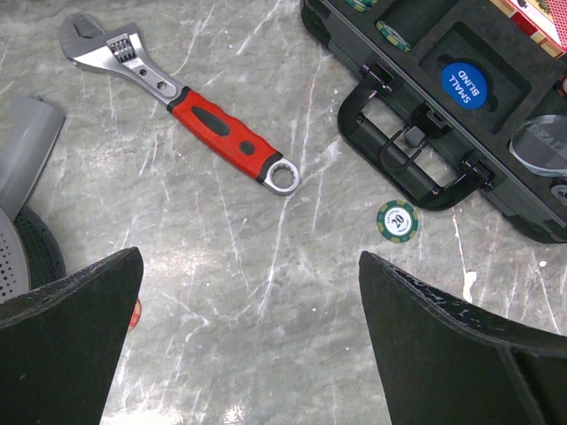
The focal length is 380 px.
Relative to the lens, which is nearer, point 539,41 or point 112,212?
point 112,212

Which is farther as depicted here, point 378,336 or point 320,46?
point 320,46

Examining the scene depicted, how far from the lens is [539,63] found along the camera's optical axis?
359mm

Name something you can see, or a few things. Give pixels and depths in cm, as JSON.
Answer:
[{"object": "wrench", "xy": [226, 135], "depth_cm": 33.6}]

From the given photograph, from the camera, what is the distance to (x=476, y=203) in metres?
0.38

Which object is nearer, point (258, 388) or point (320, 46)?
point (258, 388)

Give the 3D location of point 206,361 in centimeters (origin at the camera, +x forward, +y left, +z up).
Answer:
(31.4, 6.4, -12.4)

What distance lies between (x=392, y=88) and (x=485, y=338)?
30.9 cm

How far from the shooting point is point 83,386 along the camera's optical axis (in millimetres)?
100

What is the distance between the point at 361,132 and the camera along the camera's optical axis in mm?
354

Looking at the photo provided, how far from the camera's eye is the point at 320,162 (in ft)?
1.19

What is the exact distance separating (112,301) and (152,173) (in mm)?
231

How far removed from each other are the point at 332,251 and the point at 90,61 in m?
0.27

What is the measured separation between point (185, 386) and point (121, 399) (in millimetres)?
51

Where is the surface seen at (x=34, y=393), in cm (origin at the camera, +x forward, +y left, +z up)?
(7.8, 5.3, -3.9)

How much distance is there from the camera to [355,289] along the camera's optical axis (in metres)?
0.35

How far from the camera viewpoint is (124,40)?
13.20 inches

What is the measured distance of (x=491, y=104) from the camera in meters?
0.36
